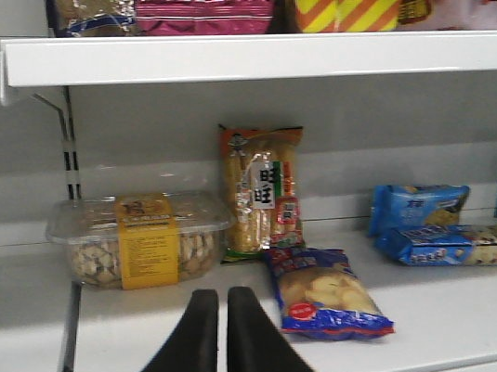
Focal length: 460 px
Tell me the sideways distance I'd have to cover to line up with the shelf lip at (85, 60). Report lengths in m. Left: 0.088 m
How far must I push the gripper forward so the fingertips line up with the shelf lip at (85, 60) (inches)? 8.8 in
